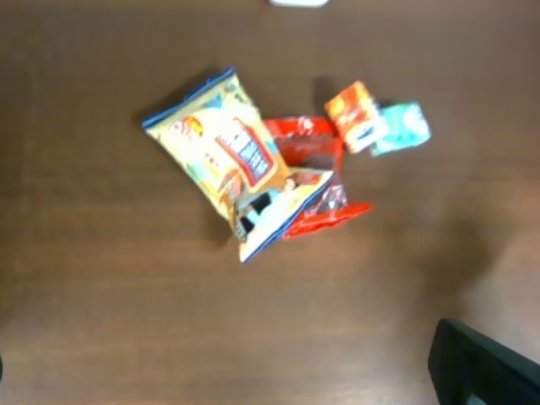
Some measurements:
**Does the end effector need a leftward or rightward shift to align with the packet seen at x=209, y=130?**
left

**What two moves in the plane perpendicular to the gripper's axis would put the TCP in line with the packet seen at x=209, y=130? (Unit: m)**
0.01 m to the left and 0.09 m down

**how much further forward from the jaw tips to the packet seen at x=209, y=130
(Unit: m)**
0.42 m

